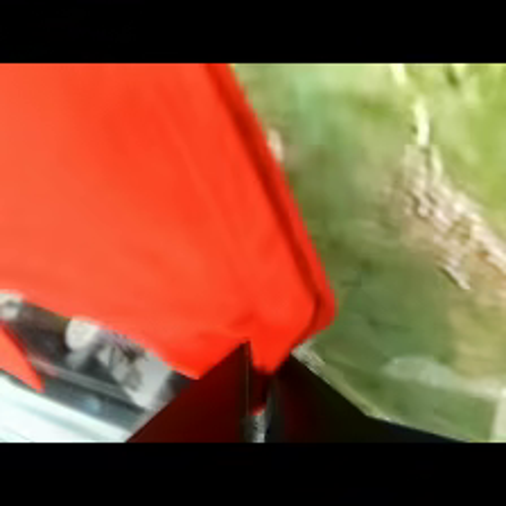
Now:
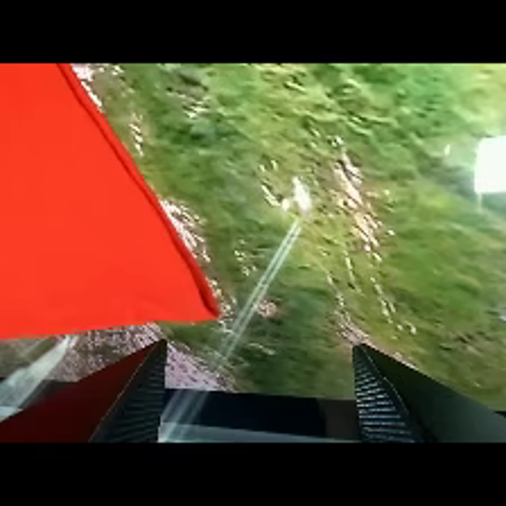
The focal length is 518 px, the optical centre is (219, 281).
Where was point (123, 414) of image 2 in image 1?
on the gripper
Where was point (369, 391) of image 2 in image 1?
on the gripper
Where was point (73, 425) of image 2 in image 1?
on the gripper
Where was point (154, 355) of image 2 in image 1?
on the gripper
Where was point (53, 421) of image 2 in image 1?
on the gripper
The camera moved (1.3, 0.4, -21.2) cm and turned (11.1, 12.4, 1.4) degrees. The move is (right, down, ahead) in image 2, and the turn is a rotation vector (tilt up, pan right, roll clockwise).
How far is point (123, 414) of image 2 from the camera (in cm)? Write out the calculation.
Match in image 1: it moves with the camera, so can't triangulate
Depth by eye: about 12.9 cm
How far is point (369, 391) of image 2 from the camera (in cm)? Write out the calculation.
Match in image 1: it moves with the camera, so can't triangulate
Depth by eye: about 15.3 cm
